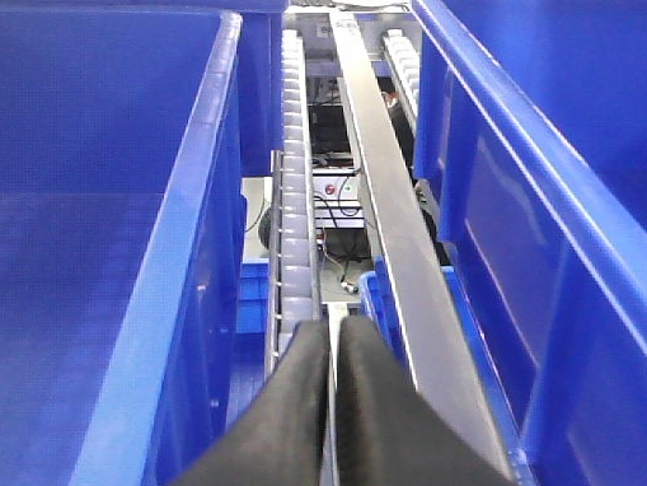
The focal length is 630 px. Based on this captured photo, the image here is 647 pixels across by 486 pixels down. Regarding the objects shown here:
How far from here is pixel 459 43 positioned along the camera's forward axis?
0.383 meters

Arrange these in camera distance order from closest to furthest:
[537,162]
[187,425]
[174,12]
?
1. [187,425]
2. [537,162]
3. [174,12]

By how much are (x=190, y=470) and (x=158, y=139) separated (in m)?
0.463

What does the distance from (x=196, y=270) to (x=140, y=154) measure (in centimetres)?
31.2

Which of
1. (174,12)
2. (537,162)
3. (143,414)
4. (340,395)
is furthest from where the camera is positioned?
(174,12)

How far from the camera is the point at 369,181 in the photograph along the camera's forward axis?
467 millimetres

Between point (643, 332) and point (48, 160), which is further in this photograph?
point (48, 160)

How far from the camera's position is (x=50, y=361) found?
1.242 feet

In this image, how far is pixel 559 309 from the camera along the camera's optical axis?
25.4 centimetres

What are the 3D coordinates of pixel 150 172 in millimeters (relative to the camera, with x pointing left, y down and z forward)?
(143, -59, 521)

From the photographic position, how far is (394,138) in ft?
1.762

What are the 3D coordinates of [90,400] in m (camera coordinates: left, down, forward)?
(0.128, 0.086, 0.356)

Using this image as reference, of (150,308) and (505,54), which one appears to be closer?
(150,308)

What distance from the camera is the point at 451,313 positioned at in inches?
13.08

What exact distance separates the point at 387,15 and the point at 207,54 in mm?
620

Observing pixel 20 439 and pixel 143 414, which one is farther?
pixel 20 439

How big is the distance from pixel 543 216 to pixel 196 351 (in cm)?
16.8

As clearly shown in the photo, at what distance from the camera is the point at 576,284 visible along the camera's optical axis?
0.240 meters

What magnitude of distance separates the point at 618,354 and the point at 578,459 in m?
0.063

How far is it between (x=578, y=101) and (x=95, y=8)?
402 millimetres

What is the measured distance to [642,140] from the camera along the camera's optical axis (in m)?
0.566

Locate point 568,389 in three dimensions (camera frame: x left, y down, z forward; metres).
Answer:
(-0.102, 0.061, 0.264)

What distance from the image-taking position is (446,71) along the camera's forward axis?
0.449m
